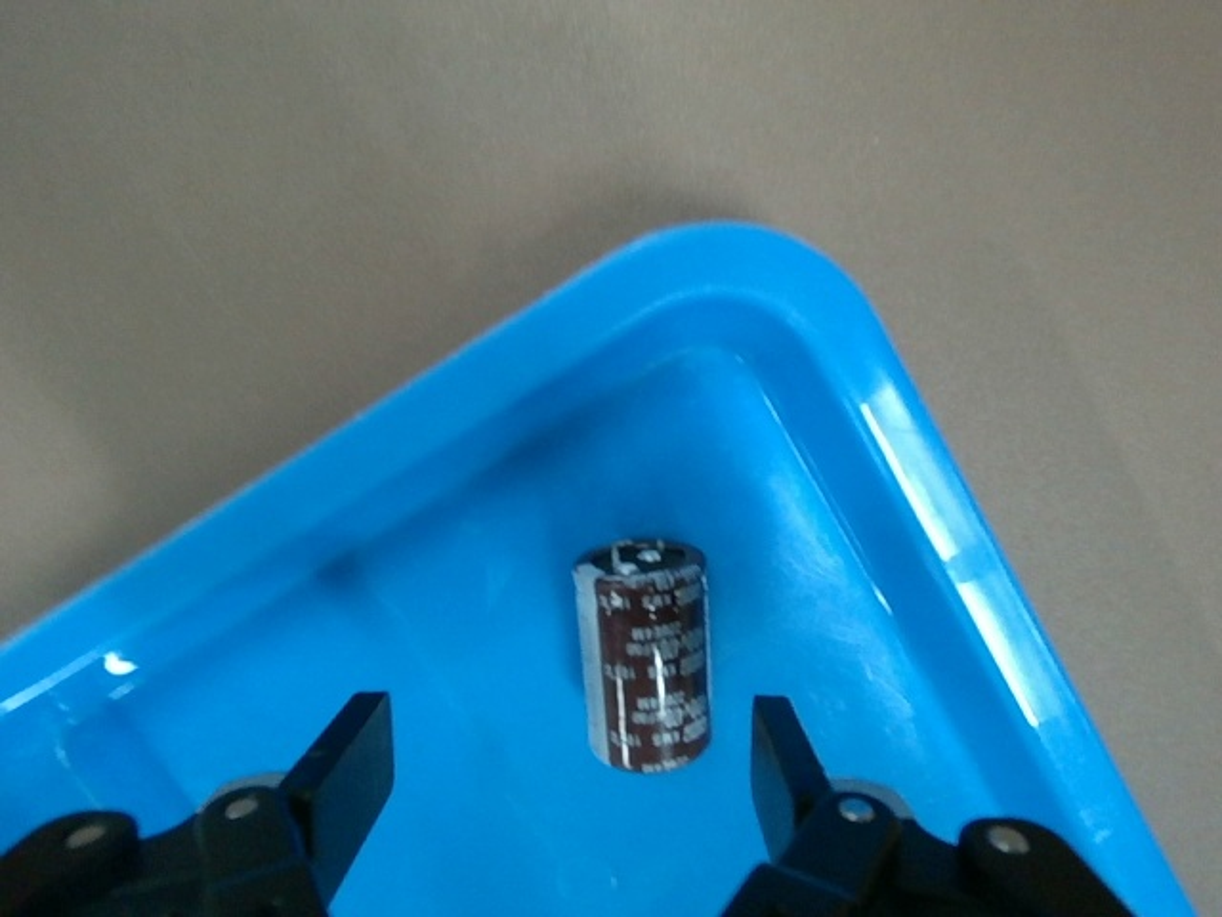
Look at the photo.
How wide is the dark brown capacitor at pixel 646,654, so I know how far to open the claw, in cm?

2.8 cm

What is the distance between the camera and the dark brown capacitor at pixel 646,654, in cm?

15.8 cm

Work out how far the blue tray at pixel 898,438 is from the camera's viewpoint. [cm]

14.4 cm

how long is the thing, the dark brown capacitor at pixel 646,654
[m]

0.053 m

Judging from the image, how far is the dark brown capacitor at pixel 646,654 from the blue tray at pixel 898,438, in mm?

68 mm

